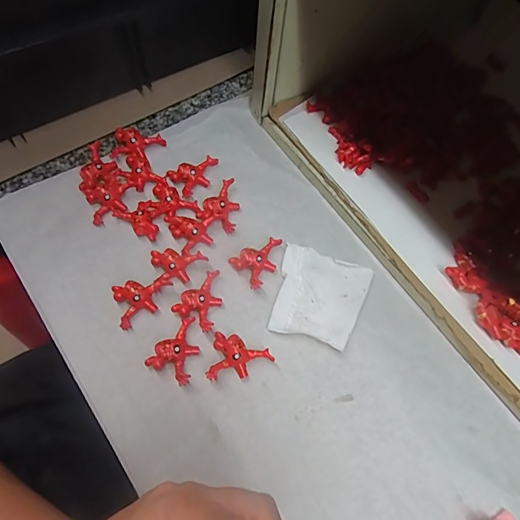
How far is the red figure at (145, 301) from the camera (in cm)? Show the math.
Opposite edges: (113, 297), (172, 283)
Actual size ~ 4.8 cm
Apparent size = sqrt((172 - 113)**2 + (297 - 283)**2) = 61 px
Focal length ~ 390 px
Distance from the camera = focal length * actual size / apparent size = 390 * 4.8 / 61 = 30.7 cm
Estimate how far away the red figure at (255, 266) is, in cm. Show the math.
Opposite edges: (238, 271), (274, 238)
Actual size ~ 4.0 cm
Apparent size = sqrt((274 - 238)**2 + (271 - 238)**2) = 49 px
Distance from the camera = focal length * actual size / apparent size = 390 * 4.0 / 49 = 31.8 cm
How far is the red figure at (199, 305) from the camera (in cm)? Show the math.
Opposite edges: (216, 270), (187, 317)
Actual size ~ 4.4 cm
Apparent size = sqrt((216 - 187)**2 + (317 - 270)**2) = 55 px
Distance from the camera = focal length * actual size / apparent size = 390 * 4.4 / 55 = 31.2 cm
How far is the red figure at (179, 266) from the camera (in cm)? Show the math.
Opposite edges: (150, 253), (207, 259)
Actual size ~ 4.7 cm
Apparent size = sqrt((207 - 150)**2 + (259 - 253)**2) = 57 px
Distance from the camera = focal length * actual size / apparent size = 390 * 4.7 / 57 = 32.2 cm
